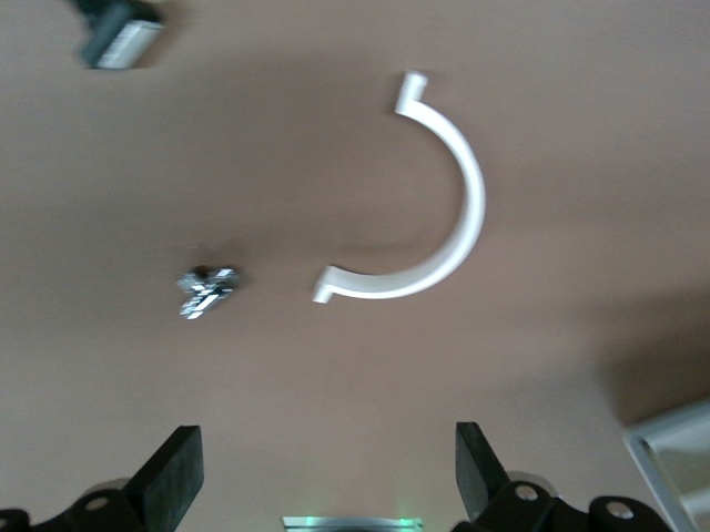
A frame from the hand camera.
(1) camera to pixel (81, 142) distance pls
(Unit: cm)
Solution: 32.9
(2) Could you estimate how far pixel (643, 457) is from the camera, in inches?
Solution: 16.8
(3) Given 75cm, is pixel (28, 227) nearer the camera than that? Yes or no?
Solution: Yes
